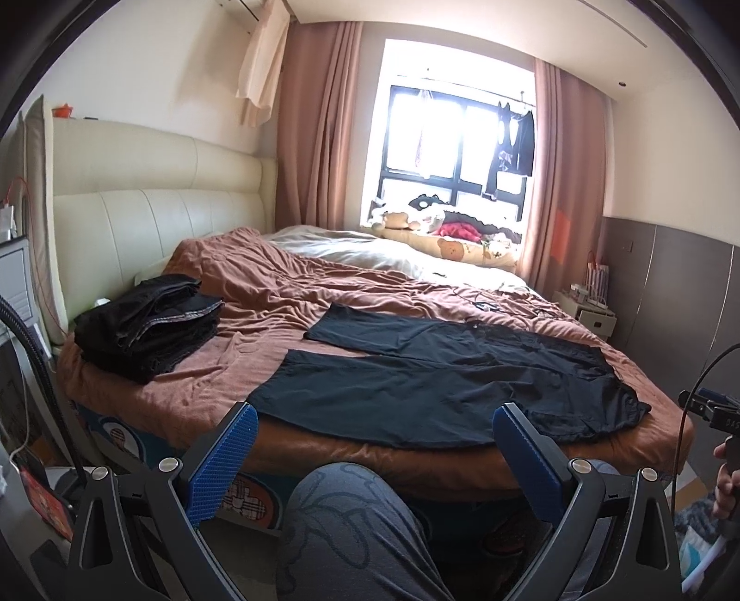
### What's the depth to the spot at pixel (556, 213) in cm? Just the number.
157.2

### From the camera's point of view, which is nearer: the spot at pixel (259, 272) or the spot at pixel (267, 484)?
spot at pixel (267, 484)

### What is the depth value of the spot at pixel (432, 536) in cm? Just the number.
39.2

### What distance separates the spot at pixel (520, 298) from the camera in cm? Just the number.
116.7

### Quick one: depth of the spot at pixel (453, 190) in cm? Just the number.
234.7

